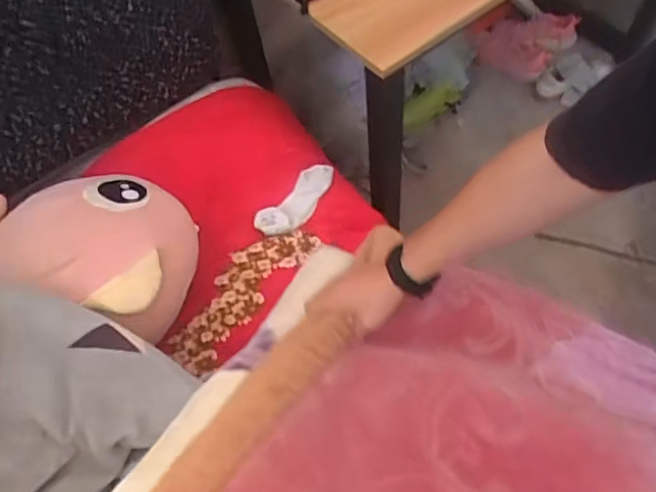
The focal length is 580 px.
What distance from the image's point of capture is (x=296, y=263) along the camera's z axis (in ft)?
3.120

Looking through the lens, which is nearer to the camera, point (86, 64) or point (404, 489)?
point (404, 489)

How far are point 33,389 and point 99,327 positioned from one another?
0.096m

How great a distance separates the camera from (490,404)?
0.661 metres

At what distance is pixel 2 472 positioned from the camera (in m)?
0.646

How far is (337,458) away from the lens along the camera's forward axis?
23.46 inches

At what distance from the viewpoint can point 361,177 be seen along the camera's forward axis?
5.842 ft

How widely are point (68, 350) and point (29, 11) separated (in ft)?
1.537

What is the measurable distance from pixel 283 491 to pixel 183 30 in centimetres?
77.8

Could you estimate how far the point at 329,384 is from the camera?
2.136ft

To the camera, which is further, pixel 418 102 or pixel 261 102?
pixel 418 102

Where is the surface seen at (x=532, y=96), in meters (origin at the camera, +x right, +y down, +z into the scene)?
(0.689, -0.505, 1.963)

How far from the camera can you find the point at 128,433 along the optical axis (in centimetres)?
66.0

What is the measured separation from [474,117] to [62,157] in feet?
4.197

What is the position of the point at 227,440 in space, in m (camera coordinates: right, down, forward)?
(-0.096, 0.186, 0.557)

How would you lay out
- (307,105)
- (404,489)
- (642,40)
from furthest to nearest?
(642,40)
(307,105)
(404,489)

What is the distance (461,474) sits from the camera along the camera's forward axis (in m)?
0.608

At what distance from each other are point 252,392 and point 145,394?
5.88 inches

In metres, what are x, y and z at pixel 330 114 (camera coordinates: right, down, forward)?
(0.007, -0.365, 1.615)

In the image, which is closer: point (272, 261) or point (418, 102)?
point (272, 261)

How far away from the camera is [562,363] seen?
71.0 centimetres

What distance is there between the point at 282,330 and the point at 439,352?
0.671ft

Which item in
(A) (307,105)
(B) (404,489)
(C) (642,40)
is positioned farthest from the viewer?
(C) (642,40)
